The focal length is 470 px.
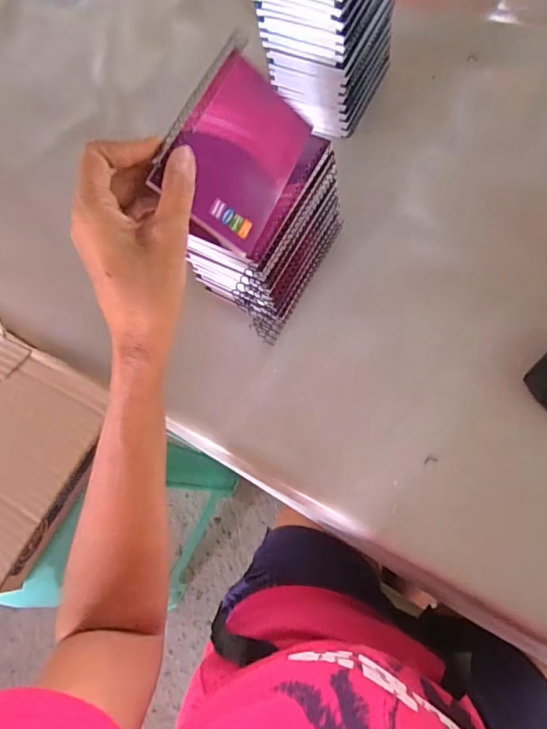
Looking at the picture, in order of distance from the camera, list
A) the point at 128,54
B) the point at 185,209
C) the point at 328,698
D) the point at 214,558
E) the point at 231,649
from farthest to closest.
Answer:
the point at 214,558 > the point at 128,54 > the point at 231,649 > the point at 185,209 > the point at 328,698

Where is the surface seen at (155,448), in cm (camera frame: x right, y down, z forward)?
(-7.8, 5.6, 32.2)

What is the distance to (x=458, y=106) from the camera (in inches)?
20.74

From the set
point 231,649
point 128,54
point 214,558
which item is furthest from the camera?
point 214,558

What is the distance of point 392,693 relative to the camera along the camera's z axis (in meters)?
0.262

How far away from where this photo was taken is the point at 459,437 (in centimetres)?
39.7

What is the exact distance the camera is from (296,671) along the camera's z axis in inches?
10.47

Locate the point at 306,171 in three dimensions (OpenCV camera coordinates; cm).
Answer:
(2.7, -15.5, 37.1)

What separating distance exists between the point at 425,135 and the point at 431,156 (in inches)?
1.24

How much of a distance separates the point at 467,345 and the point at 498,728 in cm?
38.3

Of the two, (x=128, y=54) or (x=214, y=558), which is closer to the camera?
(x=128, y=54)

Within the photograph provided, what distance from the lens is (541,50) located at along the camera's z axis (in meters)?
0.543

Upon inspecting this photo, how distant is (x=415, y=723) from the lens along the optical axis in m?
0.252

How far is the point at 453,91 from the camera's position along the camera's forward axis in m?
0.532

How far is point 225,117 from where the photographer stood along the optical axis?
0.324 metres

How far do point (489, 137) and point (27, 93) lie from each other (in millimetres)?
544

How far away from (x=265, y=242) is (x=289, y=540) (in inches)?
16.49

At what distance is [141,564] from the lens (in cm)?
32.8

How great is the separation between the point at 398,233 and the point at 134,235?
28.4 cm

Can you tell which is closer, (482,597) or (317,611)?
(482,597)

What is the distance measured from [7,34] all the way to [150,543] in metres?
0.677

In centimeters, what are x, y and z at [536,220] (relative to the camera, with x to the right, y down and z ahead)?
(27.2, -15.0, 46.6)

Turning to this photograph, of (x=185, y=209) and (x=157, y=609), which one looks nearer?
(x=185, y=209)
